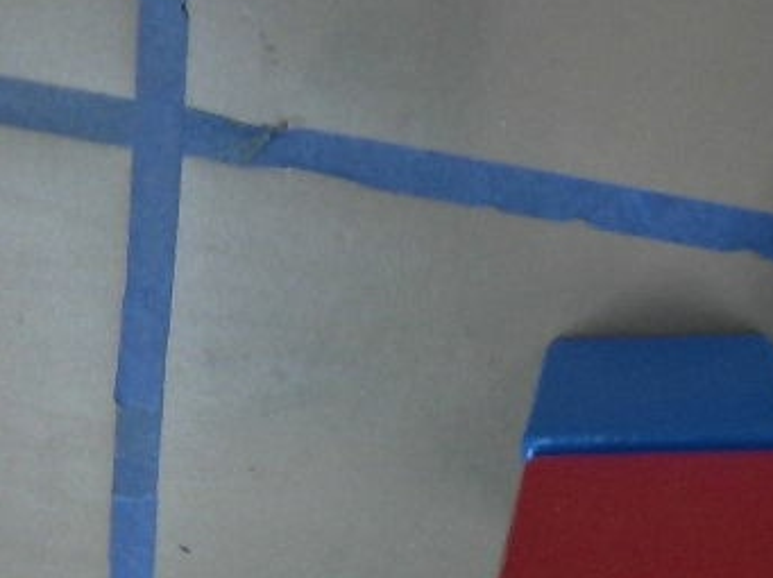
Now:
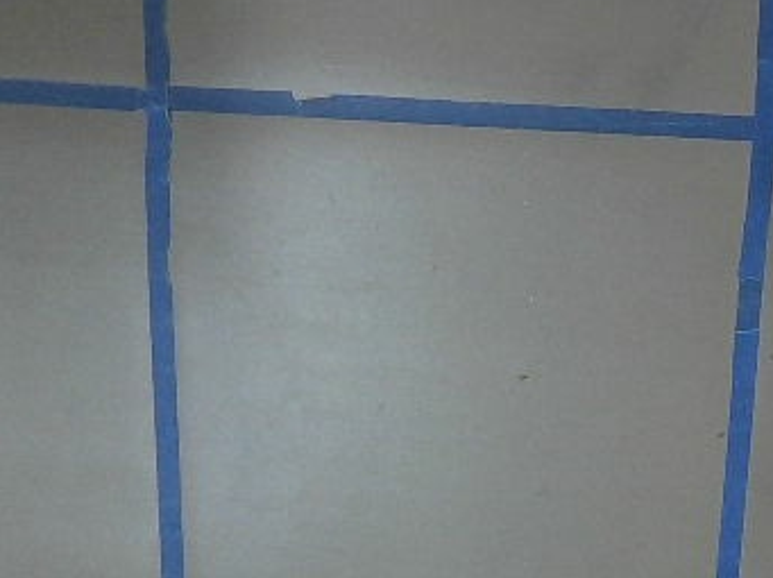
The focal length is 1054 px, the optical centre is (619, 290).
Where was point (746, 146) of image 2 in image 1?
[121, 156]
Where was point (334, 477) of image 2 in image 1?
out of view
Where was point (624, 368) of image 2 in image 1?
out of view
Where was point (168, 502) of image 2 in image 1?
out of view
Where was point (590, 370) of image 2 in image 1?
out of view
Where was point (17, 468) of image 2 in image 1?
out of view
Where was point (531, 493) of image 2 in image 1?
out of view
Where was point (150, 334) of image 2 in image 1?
out of view
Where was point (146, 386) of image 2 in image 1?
out of view
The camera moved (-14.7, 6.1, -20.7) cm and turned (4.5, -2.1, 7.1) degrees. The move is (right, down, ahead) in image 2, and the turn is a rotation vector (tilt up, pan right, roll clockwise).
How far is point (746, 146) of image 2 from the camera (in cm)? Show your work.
Match in image 1: (121, 156)
Lens distortion: small
Corrected for the turn = (121, 156) rotated by (-4.5, 2.1, -7.1) degrees = (162, 300)
Parallax in x = 162 - 746 = -584 px
Pixels from centre = 162 - 619 = -457 px
Depth = (focal length · move right - pixels from centre · move ahead) / parallax = (1054 · (-14.7) - (-457) · (-20.7)) / (-584) = (-15493.8 - 9459.9) / (-584) = -24953.7 / (-584) = 42.7 cm
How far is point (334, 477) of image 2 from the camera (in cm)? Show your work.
Match in image 1: out of view, so can't triangulate
Depth ≈ 45.9 cm
